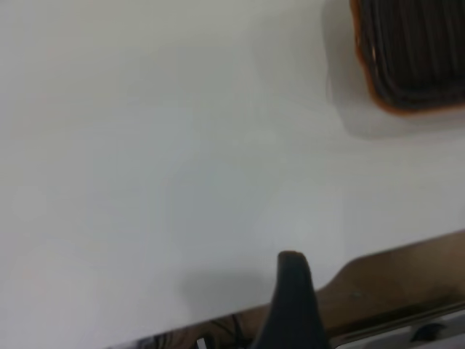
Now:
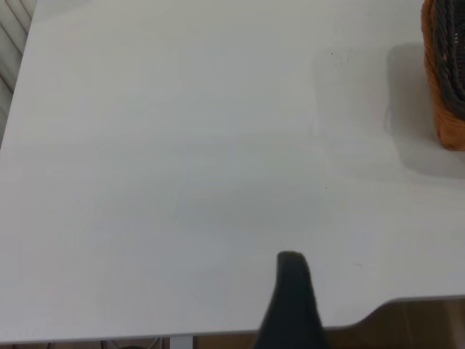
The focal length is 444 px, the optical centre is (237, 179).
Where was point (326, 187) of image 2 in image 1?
[280, 169]
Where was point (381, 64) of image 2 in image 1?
[313, 23]
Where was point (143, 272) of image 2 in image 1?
[134, 282]
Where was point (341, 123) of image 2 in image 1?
[283, 99]
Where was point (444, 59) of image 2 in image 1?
[370, 39]
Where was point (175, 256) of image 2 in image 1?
[158, 262]
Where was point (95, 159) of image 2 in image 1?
[58, 184]
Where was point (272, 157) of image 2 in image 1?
[225, 148]
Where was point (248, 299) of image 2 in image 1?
[230, 286]
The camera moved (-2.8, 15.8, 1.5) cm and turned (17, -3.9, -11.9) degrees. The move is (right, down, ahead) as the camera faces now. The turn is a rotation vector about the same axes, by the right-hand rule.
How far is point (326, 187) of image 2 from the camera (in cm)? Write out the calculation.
In image 1: (280, 169)
Lens distortion: small
Without the rotation = (280, 169) rotated by (-17, 3.9, 11.9) degrees = (300, 317)
Disparity in y = 317 - 187 = 130 px
Pixels from centre = 317 - 179 = 138 px
Depth = (focal length * move down - pixels from centre * move ahead) / disparity = (444 * 15.8 - 138 * 1.5) / 130 = (7015.2 - 207) / 130 = 6808.2 / 130 = 52.4 cm
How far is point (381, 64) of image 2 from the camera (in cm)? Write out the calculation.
In image 1: (313, 23)
Lens distortion: small
Without the rotation = (313, 23) rotated by (-17, 3.9, 11.9) degrees = (356, 180)
Disparity in y = 180 - 64 = 116 px
Pixels from centre = 180 - 179 = 1 px
Depth = (focal length * move down - pixels from centre * move ahead) / disparity = (444 * 15.8 - 1 * 1.5) / 116 = (7015.2 - 1.5) / 116 = 7013.7 / 116 = 60.5 cm
